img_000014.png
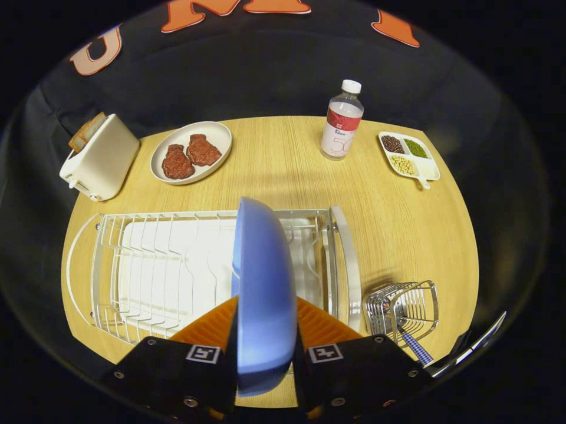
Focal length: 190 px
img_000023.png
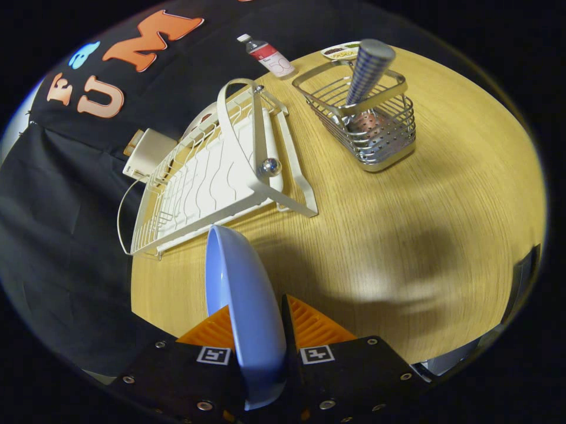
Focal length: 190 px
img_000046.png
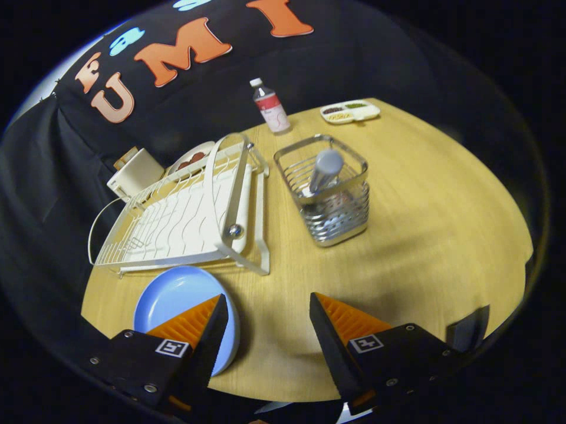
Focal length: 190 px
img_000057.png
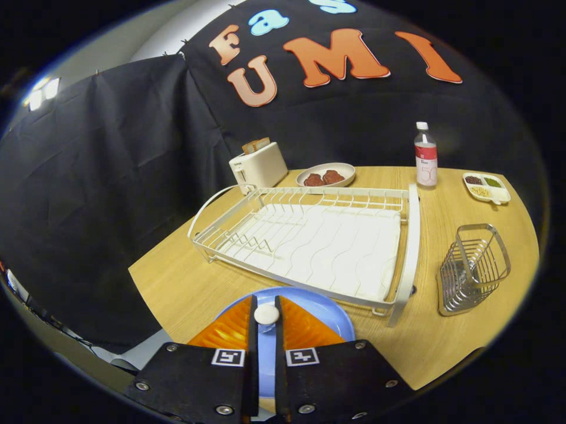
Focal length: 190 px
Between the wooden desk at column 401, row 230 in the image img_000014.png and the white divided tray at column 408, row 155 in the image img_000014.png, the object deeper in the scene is the white divided tray.
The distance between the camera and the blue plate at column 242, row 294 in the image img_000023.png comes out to 87 mm.
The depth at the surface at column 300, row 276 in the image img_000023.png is 178 mm.
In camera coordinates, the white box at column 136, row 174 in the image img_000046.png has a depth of 504 mm.
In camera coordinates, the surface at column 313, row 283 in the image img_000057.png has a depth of 262 mm.
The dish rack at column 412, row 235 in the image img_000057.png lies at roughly 142 mm from the camera.
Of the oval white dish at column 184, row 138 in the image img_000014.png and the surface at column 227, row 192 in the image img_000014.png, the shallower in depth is the surface at column 227, row 192 in the image img_000014.png.
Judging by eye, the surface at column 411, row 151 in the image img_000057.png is 534 mm from the camera.
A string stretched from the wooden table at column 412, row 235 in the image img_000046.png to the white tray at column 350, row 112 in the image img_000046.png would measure 394 mm.
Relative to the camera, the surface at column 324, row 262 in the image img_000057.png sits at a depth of 296 mm.
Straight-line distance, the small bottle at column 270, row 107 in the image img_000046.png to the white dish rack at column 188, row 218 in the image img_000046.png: 344 mm.
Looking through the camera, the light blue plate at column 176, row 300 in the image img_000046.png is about 210 mm away.
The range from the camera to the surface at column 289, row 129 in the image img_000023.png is 273 mm.
